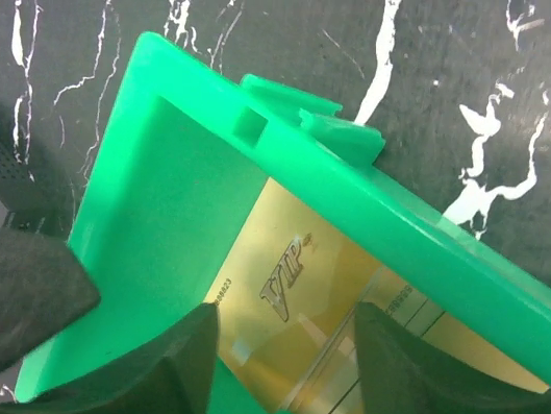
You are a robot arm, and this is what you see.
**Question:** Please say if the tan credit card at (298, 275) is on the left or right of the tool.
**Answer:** Right.

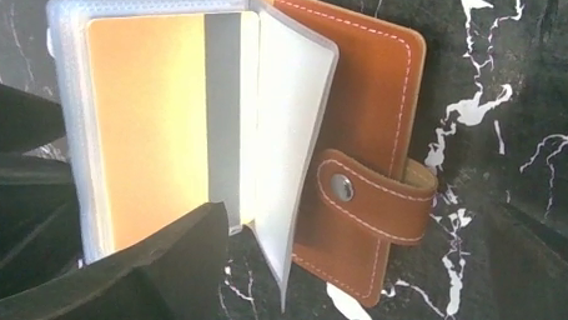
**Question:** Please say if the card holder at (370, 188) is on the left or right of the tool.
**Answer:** Right.

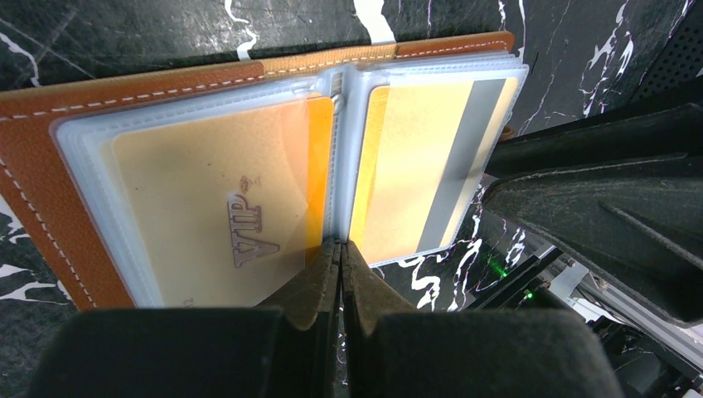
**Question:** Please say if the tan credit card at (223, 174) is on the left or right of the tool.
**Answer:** Left.

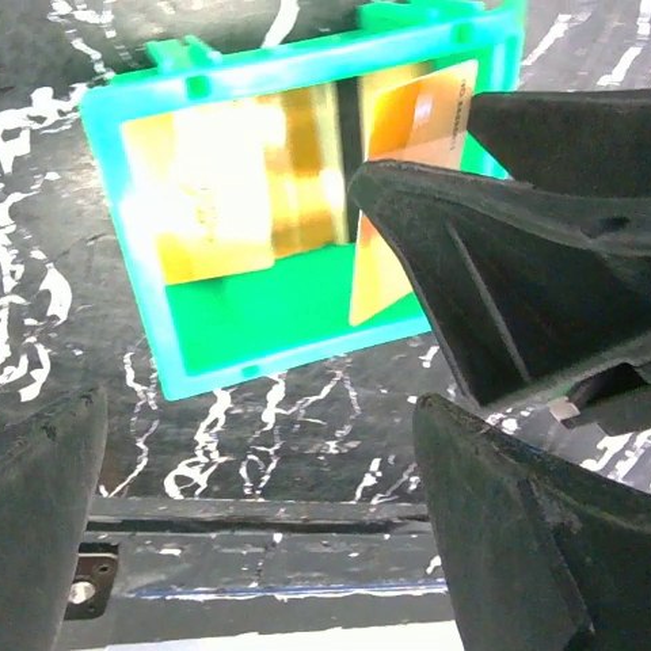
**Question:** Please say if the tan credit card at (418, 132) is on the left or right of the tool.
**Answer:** Right.

